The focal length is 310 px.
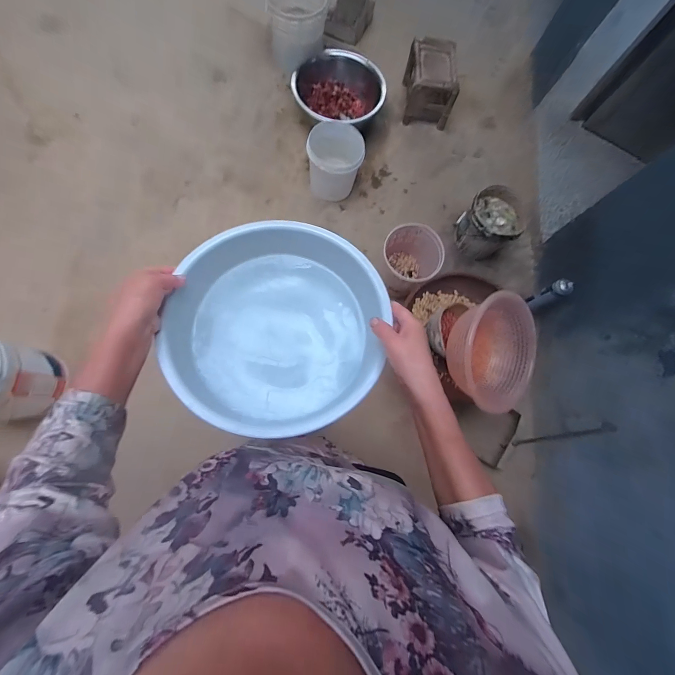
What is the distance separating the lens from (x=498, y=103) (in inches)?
72.87

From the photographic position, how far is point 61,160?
163.5cm

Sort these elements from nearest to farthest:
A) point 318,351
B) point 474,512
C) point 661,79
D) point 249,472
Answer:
point 249,472 → point 474,512 → point 318,351 → point 661,79

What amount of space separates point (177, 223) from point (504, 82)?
2037 mm

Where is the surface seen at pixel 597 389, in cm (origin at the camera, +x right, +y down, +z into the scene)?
(91.5, 18.5, 109.7)

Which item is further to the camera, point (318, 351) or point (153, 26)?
point (153, 26)

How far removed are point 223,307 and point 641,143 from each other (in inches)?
82.44

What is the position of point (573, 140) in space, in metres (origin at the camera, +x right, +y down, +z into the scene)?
(1.286, -1.071, 1.696)

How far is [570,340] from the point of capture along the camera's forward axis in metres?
1.274

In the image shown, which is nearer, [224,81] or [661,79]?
[661,79]

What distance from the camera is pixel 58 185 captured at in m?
1.620

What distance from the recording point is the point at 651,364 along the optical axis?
3.042 feet

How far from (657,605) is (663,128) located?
1.861 m

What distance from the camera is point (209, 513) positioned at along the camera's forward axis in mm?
232

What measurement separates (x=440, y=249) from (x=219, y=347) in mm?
1067

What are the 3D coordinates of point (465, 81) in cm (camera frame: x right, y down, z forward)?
(81.7, -164.0, 199.4)

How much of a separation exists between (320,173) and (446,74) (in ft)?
2.675

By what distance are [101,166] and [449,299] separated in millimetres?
1950

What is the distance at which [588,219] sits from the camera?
1300 mm

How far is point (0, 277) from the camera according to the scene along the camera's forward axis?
4.710 ft

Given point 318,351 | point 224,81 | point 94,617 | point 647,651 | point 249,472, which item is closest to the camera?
point 94,617

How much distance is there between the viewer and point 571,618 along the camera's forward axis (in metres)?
1.074

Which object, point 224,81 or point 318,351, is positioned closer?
point 318,351
